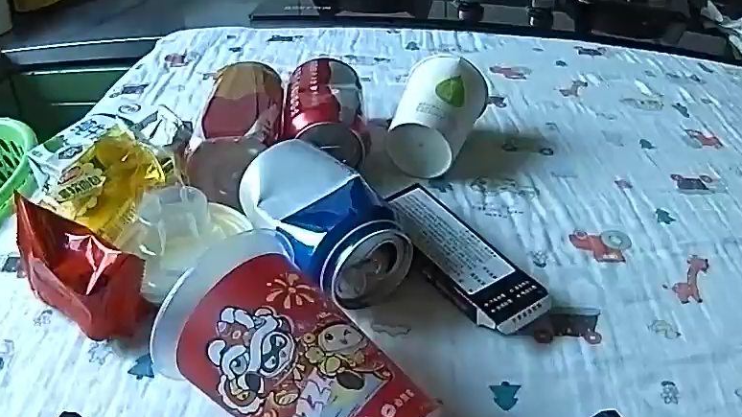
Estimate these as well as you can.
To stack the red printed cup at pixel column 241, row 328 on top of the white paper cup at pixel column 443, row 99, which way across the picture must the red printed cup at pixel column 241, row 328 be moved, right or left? right
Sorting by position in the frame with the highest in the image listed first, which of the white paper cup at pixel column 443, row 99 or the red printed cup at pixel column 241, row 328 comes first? the white paper cup
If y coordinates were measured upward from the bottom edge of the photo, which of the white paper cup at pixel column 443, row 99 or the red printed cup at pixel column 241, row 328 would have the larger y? the white paper cup
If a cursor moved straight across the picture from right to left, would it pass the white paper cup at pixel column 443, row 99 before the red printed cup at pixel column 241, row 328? yes
